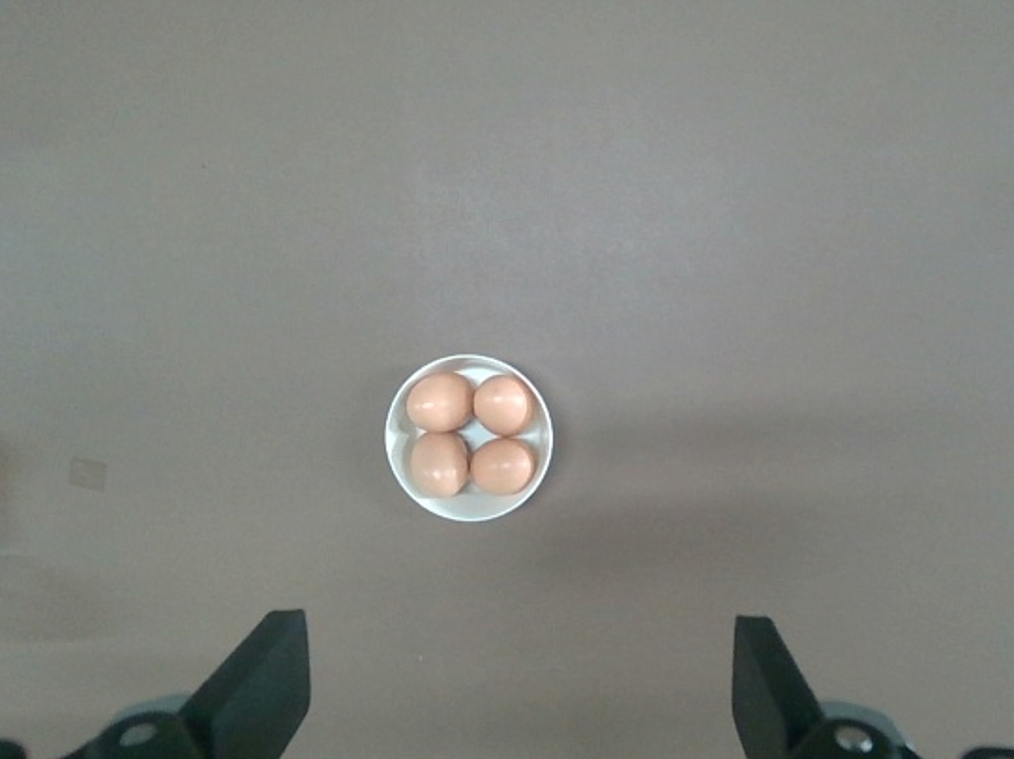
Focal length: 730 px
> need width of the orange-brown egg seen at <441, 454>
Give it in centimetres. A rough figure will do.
Around 4 cm
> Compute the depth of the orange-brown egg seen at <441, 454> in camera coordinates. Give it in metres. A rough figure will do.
Around 0.52 m
